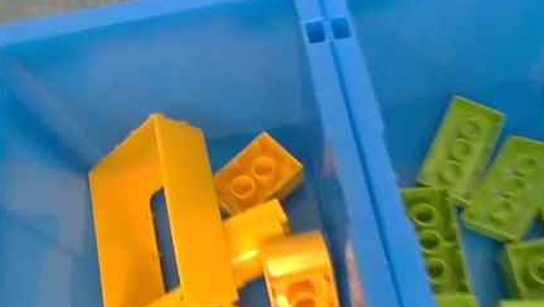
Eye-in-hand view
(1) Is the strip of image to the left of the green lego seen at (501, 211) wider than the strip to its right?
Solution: Yes.
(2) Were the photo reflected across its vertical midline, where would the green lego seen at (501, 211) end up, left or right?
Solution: Left.
